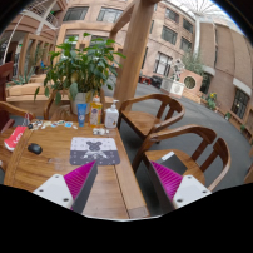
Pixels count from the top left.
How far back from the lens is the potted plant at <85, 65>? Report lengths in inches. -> About 36.7 inches.
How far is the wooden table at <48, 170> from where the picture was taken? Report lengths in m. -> About 0.362 meters.
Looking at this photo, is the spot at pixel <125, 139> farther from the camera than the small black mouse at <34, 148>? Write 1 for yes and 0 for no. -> 1
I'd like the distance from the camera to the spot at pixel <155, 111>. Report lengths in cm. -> About 277.7 centimeters.
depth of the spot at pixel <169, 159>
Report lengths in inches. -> About 32.7 inches.
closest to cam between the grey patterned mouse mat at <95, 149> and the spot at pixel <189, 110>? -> The grey patterned mouse mat at <95, 149>.
